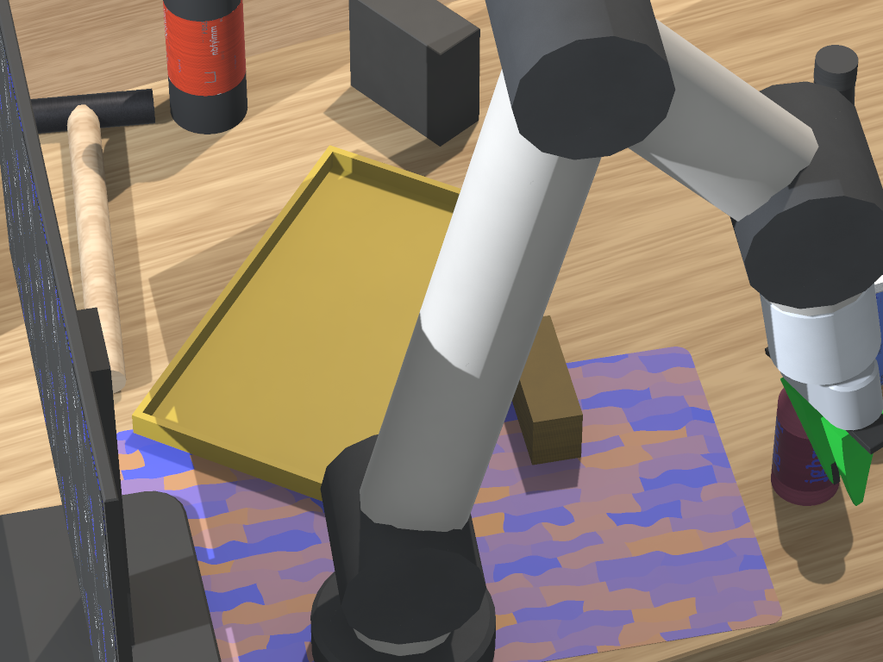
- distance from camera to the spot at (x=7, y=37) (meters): 2.4
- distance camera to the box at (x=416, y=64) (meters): 2.9
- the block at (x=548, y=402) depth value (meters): 2.7
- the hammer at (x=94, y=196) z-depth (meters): 2.9
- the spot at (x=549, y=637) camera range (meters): 2.6
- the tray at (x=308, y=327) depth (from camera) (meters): 2.8
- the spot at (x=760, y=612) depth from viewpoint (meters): 2.6
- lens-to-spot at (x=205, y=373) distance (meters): 2.8
